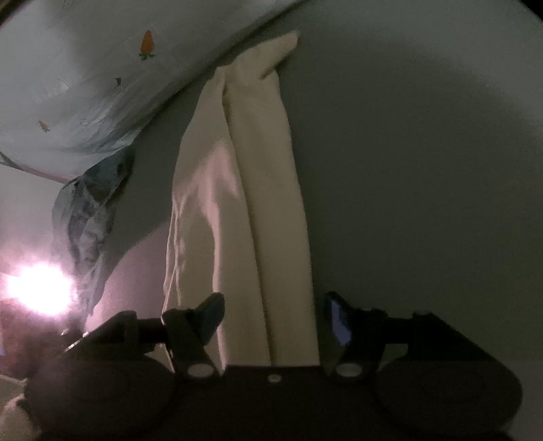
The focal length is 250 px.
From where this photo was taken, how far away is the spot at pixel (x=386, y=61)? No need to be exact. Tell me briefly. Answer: About 18 cm.
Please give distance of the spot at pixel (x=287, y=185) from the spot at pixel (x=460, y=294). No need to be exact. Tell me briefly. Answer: 14 cm
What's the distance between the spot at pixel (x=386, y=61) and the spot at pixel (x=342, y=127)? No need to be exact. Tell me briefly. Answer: Best guess: 9 cm.
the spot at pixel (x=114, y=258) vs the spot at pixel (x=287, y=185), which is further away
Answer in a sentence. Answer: That would be the spot at pixel (x=114, y=258).
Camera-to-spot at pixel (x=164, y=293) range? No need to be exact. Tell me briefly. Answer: Looks like 27 cm.
